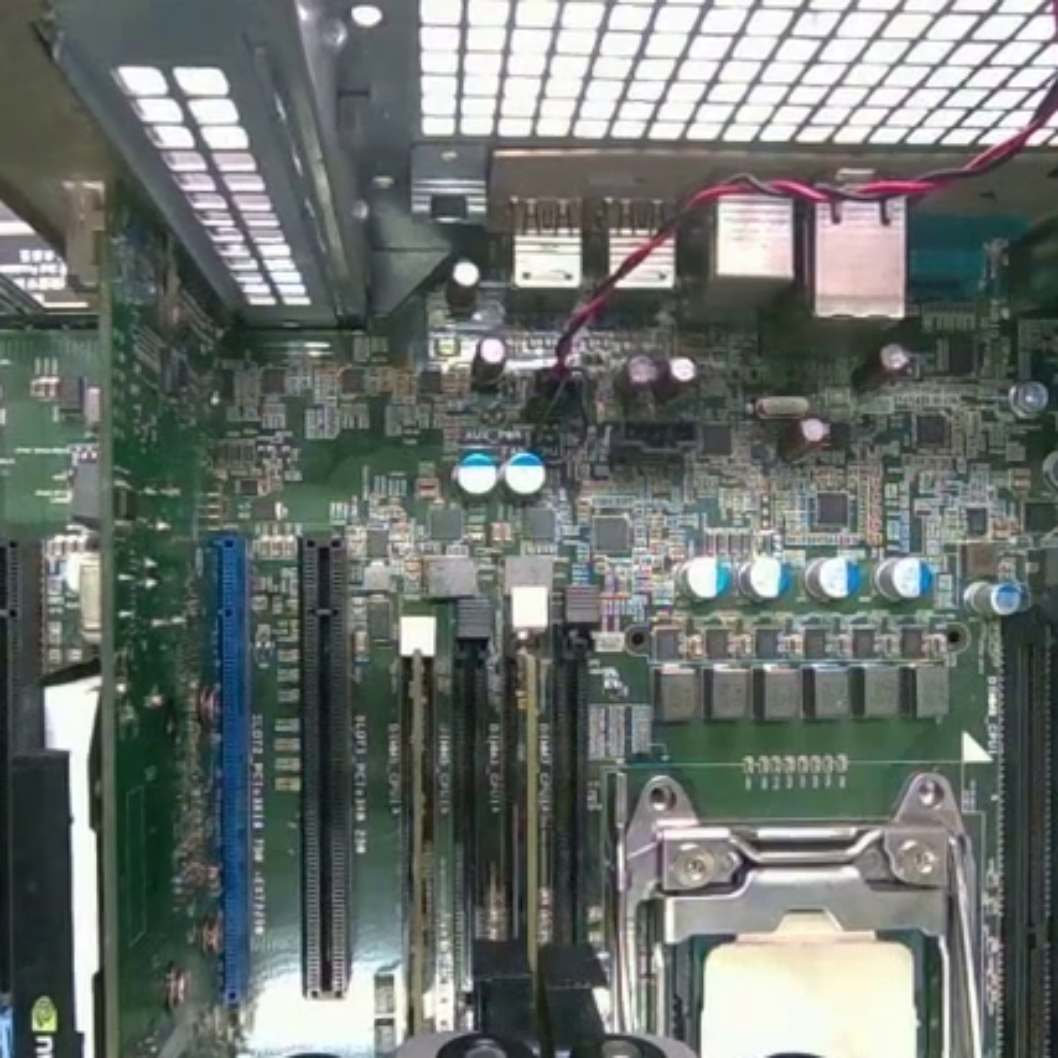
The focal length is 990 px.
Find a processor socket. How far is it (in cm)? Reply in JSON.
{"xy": [808, 994], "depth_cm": 19.4}
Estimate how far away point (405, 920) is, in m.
0.20
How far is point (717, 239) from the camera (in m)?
0.17
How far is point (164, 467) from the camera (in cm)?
14.8
